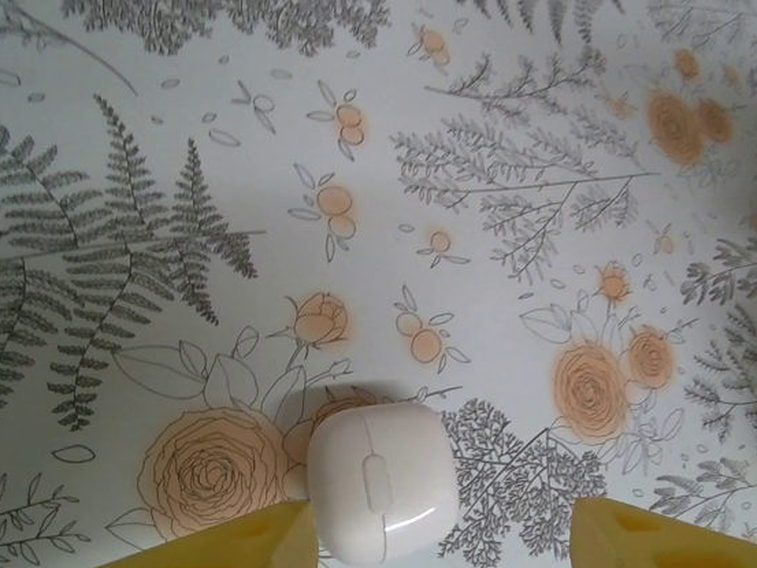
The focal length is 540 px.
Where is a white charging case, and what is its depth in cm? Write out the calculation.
Position in the image: (382, 478)
Edges: (368, 407), (395, 556)
Apparent size = sqrt((395 - 368)^2 + (556 - 407)^2) = 151 px
True size ≈ 4.4 cm
Depth = focal length * true size / apparent size = 540 * 4.4 / 151 = 15.7 cm
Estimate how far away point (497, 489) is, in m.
0.193
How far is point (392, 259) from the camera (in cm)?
19.6
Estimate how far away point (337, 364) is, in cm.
17.7
